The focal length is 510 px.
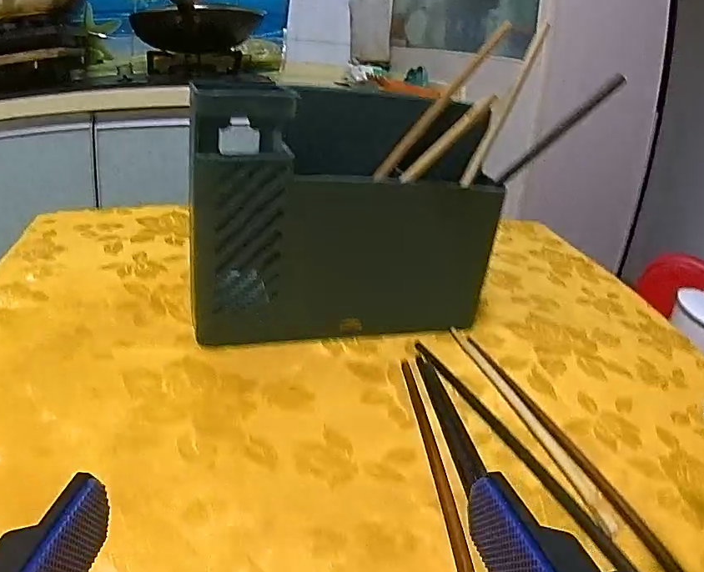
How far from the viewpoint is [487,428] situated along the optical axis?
0.29 meters

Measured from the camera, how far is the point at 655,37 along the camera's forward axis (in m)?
0.82

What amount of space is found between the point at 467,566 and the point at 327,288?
19.5 cm

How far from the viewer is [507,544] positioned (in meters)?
0.09

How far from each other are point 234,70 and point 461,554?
1216mm

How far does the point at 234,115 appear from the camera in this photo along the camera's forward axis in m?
0.27

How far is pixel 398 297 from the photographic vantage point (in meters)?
0.36

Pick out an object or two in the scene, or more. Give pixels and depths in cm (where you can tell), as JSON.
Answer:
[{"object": "dark green utensil holder", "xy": [343, 242], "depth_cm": 32.3}, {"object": "yellow table", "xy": [201, 459], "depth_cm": 23.7}, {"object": "loose chopsticks", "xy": [458, 543]}]

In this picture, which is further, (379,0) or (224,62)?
(379,0)

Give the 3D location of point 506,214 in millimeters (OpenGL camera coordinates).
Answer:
(294, 138, -942)

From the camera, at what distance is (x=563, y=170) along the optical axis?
0.89 m

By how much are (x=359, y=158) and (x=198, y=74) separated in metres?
0.91

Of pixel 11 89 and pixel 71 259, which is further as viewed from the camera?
pixel 11 89

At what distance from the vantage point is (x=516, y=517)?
0.305ft

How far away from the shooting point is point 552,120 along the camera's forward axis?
0.84 m

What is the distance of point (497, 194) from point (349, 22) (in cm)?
133.8

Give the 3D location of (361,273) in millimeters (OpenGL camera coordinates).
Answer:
(6, 9, -339)

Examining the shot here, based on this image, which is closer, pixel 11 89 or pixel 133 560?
pixel 133 560
